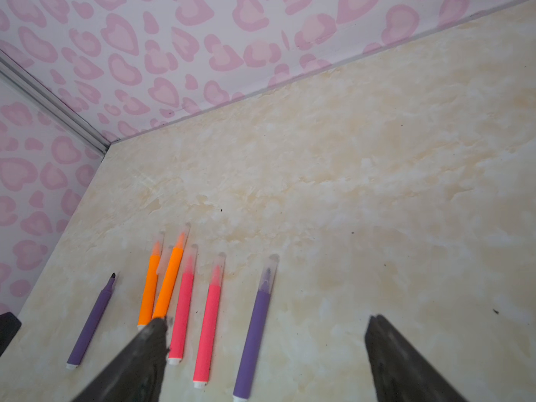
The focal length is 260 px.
### If you ran np.flipud on the photo, which side would the orange pen near (171, 276) appear on, left or right?
left

### To crop away whatever lies beyond the pen cap near (271, 264), on the side opposite the purple pen near (94, 318), which edge of the image would you trim, right or left?
right

### Were the orange pen near (171, 276) exchanged with an item placed at the very middle of the picture, in which direction, left or right, would the orange pen near (171, 276) be carried?
right

### After swapping the pen cap near (271, 264) with the purple pen near (94, 318), is the pen cap near (271, 264) on the right or left side of the purple pen near (94, 318), as seen by the camera?
left

